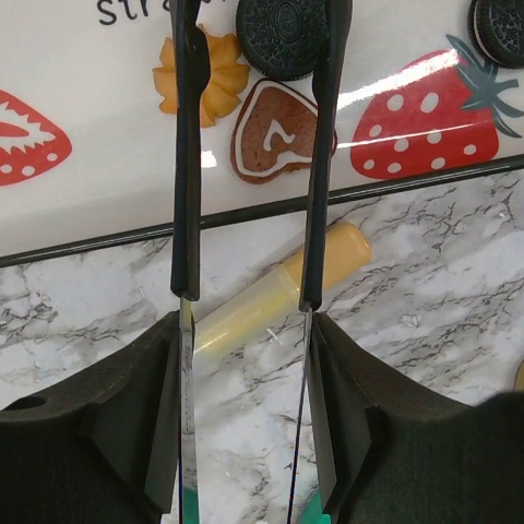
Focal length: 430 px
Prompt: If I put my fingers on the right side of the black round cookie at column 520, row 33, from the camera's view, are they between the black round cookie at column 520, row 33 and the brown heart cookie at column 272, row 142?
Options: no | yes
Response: no

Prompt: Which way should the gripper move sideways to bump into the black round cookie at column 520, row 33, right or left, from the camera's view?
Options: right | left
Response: right

